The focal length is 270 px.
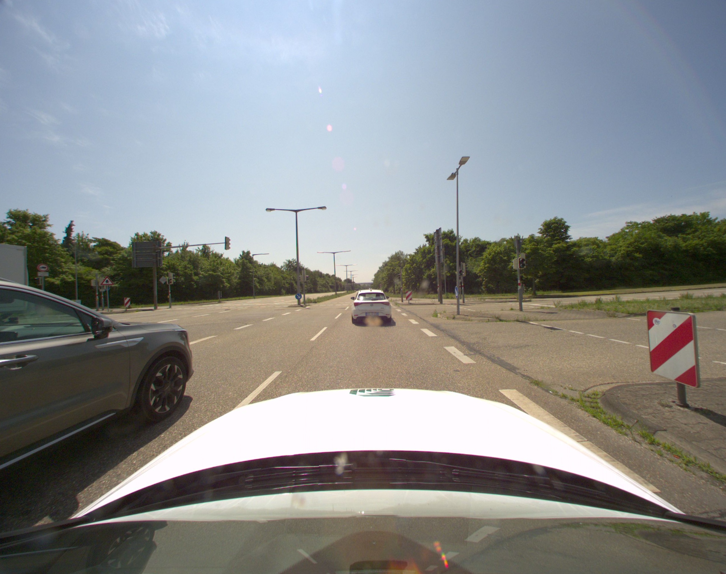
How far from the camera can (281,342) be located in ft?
25.7

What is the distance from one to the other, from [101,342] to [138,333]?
0.48 metres

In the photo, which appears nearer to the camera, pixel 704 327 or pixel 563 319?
pixel 704 327

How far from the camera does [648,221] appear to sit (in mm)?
42522

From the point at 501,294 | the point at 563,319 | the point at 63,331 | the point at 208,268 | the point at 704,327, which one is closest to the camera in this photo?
the point at 63,331

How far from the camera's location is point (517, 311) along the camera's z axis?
48.2ft

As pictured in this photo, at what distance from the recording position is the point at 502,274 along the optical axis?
132 feet

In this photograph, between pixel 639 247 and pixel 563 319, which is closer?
pixel 563 319

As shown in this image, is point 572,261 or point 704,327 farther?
point 572,261

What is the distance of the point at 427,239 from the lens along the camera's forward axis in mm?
50160

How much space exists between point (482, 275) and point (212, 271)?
45.5 meters

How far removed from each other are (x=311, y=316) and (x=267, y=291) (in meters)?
59.2

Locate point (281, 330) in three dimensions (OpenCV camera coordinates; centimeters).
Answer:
(-319, 164, 995)

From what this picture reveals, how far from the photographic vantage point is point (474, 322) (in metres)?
10.8

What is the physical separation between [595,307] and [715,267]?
48.7 m

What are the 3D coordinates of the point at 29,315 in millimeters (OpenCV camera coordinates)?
(-2619, 228, 2099)

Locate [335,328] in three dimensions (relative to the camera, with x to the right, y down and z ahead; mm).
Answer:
(-1237, 1620, 10447)

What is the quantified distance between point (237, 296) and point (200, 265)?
1025cm

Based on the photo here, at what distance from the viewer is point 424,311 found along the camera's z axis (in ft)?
53.7

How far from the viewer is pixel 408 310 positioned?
17.9 metres

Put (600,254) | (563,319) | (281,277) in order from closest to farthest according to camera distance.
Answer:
(563,319) < (600,254) < (281,277)

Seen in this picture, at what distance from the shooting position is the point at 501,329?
9.13 meters

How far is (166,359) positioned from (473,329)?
855cm
